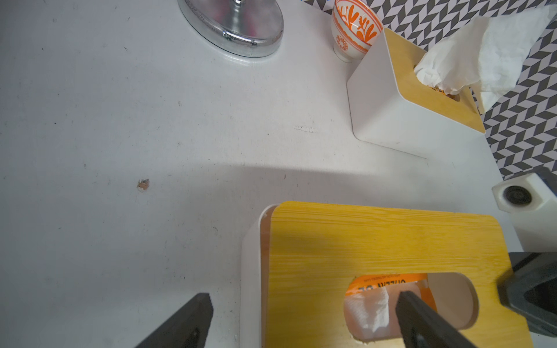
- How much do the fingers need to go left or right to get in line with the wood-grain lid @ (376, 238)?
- Right by 59 mm
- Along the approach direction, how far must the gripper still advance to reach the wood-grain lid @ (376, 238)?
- 50 mm
